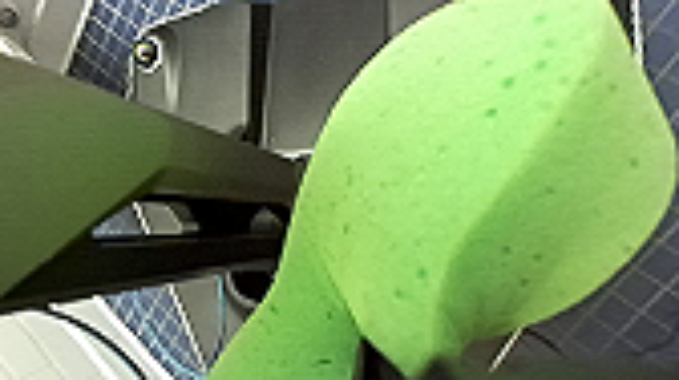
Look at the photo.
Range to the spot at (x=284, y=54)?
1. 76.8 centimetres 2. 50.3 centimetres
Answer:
2
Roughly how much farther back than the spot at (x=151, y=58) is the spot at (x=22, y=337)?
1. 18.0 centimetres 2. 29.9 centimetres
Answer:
2
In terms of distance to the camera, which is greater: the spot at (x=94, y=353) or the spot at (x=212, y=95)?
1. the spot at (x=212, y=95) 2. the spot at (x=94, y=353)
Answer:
2
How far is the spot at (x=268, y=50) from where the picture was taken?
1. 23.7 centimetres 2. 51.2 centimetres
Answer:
2
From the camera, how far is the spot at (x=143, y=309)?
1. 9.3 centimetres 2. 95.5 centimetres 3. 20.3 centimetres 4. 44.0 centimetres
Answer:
2
